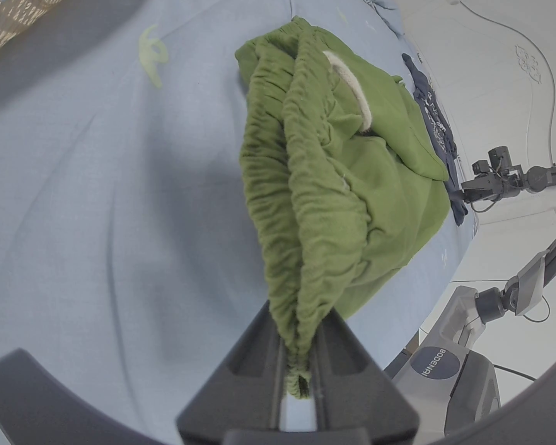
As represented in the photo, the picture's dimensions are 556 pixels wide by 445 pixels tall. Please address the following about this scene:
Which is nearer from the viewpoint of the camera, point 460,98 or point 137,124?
point 137,124

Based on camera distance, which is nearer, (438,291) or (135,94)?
(135,94)

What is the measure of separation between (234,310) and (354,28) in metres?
0.52

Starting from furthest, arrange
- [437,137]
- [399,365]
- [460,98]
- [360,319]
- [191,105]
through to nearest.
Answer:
1. [460,98]
2. [437,137]
3. [399,365]
4. [360,319]
5. [191,105]

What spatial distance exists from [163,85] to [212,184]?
0.234ft

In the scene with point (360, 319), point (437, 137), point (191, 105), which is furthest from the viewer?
point (437, 137)

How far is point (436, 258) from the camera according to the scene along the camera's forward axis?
30.2 cm

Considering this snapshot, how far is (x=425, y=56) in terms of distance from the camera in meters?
0.72

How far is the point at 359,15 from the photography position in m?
0.33

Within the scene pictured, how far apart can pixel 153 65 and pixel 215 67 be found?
0.04 meters

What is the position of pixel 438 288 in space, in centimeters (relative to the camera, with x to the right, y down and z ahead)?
(28.9, 13.1, 29.5)

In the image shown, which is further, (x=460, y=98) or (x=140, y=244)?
(x=460, y=98)

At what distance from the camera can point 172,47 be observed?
0.10m

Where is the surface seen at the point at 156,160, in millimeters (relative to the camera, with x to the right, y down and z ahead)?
(-66, -31, 95)

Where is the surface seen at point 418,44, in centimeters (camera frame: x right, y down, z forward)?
(83.4, -104.8, 72.6)

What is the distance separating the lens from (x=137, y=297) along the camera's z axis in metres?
0.08

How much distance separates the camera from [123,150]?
0.281ft

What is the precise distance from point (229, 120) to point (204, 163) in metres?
0.04

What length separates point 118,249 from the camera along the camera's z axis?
0.08m

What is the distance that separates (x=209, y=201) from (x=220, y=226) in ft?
0.05

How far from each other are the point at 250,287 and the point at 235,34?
20.1cm

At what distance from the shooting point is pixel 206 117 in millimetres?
112

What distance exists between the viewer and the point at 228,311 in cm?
10.8
